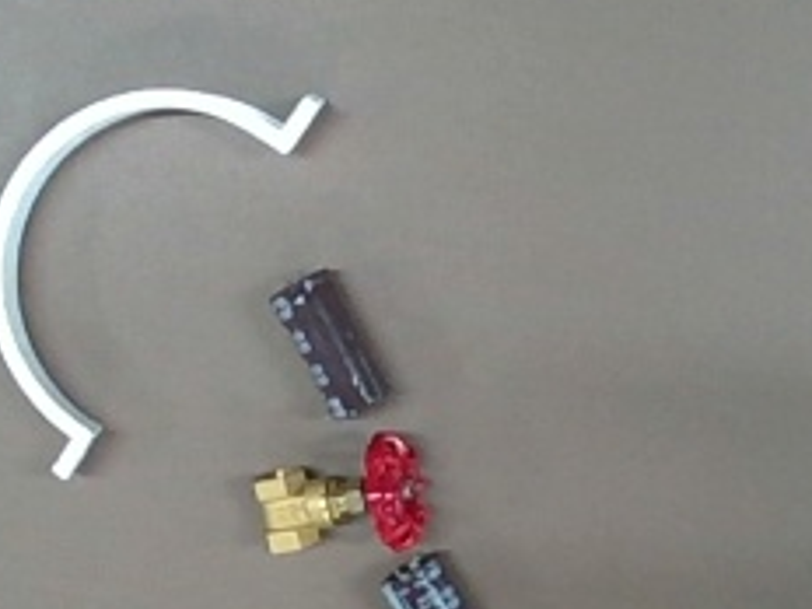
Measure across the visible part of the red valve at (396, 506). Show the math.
Real span ≈ 5.1 cm
Edges: (387, 431), (402, 549)
Apparent span = √((402 - 387)² + (549 - 431)²) = 119 px
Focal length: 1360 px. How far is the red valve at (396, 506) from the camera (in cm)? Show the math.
Distance = focal length × real span / apparent span = 1360 × 5.1 / 119 = 58.3 cm
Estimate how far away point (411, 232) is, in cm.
59.9
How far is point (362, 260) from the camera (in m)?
0.602
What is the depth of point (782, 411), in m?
0.608
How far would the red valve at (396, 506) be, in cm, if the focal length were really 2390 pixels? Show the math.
Distance = focal length × real span / apparent span = 2390 × 5.1 / 119 = 102.4 cm
